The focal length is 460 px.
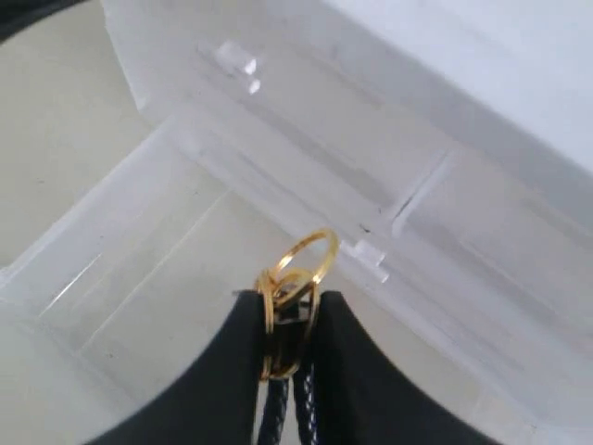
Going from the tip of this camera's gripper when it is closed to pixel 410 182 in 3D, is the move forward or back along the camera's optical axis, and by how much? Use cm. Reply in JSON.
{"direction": "forward", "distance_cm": 6.0}

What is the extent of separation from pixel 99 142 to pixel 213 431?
35.9 centimetres

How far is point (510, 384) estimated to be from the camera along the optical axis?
30.9 cm

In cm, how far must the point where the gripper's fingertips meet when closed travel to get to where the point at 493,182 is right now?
8.2

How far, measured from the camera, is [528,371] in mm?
246

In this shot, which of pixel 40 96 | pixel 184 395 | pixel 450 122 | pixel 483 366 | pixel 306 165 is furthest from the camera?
pixel 40 96

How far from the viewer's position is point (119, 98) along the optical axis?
15.60 inches

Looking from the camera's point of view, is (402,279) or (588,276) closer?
(588,276)

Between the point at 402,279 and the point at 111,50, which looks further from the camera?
the point at 111,50

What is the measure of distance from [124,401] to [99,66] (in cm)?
28.0

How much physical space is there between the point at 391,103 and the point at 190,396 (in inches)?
4.61

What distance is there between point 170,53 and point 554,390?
26.6 cm

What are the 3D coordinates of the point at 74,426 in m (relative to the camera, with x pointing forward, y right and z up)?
(0.293, -0.140, -0.142)

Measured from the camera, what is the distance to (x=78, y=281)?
330mm

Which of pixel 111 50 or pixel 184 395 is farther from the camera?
pixel 111 50

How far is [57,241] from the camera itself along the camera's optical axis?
0.340 m

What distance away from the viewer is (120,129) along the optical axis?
38.4cm

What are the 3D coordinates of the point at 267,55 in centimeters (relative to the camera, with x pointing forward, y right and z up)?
(18.0, -1.1, 5.8)

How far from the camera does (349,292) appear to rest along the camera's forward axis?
341 mm

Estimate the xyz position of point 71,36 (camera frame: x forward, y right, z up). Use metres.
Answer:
(0.419, -0.202, 0.151)

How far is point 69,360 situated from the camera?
30.8 centimetres

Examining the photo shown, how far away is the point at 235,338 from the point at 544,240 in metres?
0.119

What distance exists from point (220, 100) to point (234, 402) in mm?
187

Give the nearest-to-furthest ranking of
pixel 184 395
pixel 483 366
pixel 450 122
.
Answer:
pixel 184 395
pixel 450 122
pixel 483 366

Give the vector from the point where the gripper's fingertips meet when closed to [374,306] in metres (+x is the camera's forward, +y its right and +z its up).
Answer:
(0.219, 0.060, -0.045)

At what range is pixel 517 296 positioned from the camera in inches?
7.70

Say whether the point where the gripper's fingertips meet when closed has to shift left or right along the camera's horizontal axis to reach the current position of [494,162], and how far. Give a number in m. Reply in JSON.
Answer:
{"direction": "right", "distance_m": 0.062}
